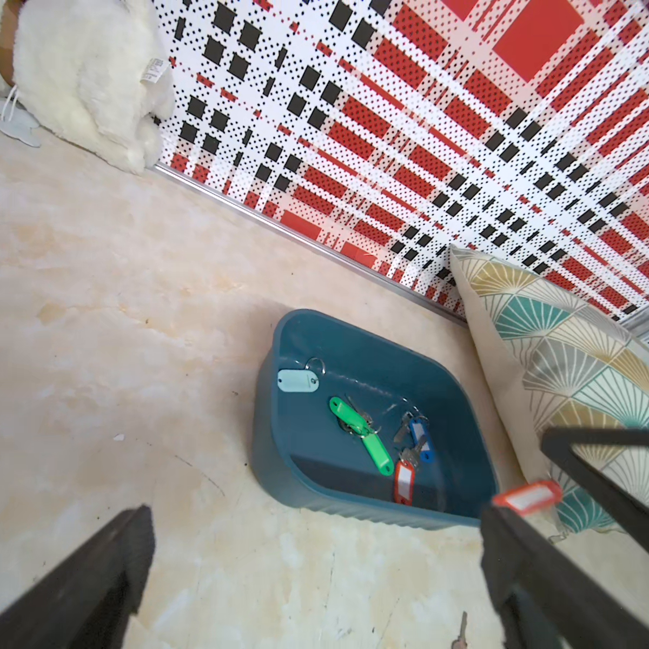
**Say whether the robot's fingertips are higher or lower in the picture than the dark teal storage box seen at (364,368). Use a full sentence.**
The robot's fingertips are lower in the picture.

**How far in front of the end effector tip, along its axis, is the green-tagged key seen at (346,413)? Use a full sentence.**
Projected onto the approach axis, the distance from the fingertips to the green-tagged key seen at (346,413) comes to 236 millimetres.

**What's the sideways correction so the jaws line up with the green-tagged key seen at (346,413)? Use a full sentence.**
Compared with the fingertips, the green-tagged key seen at (346,413) sits off to the side by 34 millimetres right.

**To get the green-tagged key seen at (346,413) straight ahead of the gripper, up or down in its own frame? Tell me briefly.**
Go down.

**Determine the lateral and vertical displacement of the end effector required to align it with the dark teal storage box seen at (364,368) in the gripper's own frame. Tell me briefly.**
Shift 57 millimetres right and 142 millimetres down.

